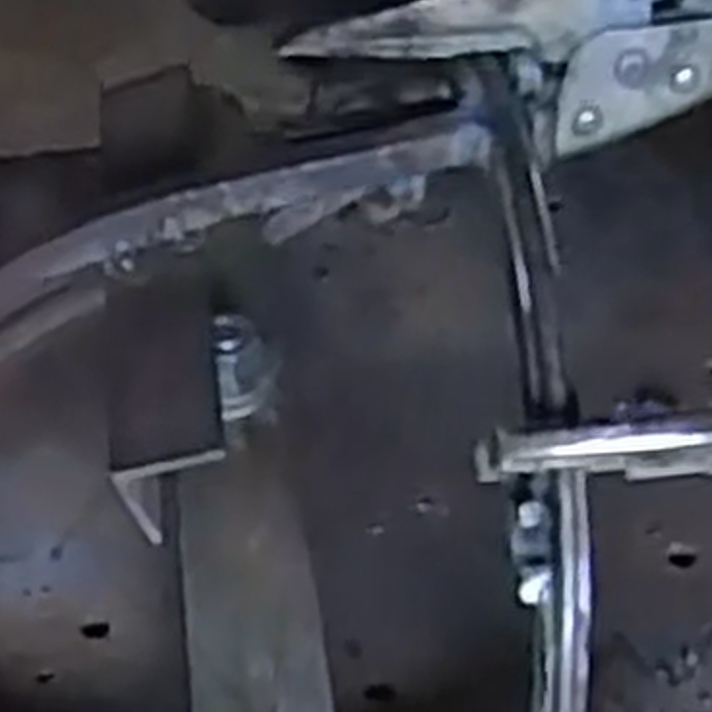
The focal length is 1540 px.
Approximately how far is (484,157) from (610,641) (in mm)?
135

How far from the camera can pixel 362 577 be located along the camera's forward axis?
42.6cm

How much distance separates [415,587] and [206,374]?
0.369ft

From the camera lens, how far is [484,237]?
1.775ft

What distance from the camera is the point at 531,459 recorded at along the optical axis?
0.32 m

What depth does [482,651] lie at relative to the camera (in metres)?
0.40

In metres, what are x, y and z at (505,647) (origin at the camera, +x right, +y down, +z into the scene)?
(0.039, 0.075, 0.396)

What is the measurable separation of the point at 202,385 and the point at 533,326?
0.237 feet

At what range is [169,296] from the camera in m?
0.36

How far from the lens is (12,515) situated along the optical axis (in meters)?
0.44

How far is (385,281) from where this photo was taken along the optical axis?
53.4 cm

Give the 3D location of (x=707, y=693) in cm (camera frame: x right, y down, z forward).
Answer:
(9.2, 8.8, 39.9)

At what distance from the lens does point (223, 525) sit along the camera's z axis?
37.7 cm

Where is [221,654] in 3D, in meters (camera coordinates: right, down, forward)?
(-0.031, 0.068, 0.347)

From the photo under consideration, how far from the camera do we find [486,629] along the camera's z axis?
402 mm

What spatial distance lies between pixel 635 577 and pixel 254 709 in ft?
0.46

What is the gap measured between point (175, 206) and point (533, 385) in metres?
0.10
